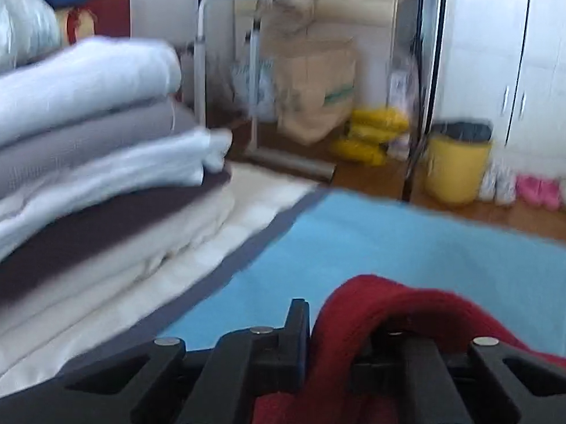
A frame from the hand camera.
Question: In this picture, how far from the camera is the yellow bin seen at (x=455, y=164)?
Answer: roughly 1.41 m

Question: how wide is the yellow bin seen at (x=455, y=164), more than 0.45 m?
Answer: nope

